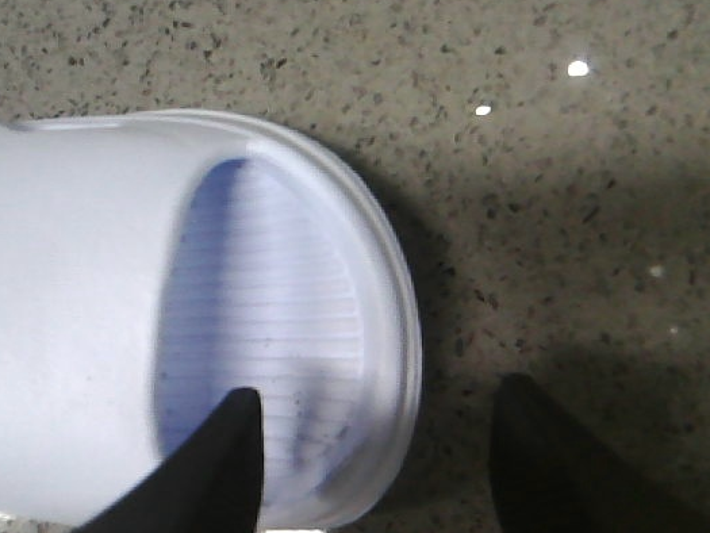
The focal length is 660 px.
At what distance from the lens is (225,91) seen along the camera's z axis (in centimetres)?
18.4

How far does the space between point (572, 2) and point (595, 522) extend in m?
0.132

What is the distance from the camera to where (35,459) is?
12.9 cm

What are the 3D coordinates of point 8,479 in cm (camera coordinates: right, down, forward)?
(-6.6, 4.1, 13.1)

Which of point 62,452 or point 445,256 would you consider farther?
point 445,256

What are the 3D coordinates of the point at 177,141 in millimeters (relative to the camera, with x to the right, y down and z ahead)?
(-39, -28, 147)

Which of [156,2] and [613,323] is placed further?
[156,2]

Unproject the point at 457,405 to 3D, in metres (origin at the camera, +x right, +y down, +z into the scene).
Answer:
(0.024, 0.032, 0.151)

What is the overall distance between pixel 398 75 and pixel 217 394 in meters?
0.091

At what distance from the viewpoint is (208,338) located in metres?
0.142

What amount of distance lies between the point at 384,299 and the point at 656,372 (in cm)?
6.1

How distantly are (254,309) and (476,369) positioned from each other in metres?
0.052

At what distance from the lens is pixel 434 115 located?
6.53 inches

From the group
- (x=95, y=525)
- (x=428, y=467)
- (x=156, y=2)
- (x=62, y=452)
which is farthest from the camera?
(x=156, y=2)

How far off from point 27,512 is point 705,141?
6.43 inches

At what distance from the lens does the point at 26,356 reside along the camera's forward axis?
5.08 inches

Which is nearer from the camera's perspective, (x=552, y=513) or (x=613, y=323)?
(x=552, y=513)

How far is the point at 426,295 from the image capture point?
6.23 inches

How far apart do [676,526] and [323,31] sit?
5.86 inches

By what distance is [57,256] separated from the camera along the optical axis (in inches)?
5.24

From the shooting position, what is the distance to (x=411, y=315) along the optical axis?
0.136 meters

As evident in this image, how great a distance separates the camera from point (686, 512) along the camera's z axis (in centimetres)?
7.3

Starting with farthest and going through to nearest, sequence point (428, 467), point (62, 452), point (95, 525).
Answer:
point (428, 467) > point (62, 452) > point (95, 525)
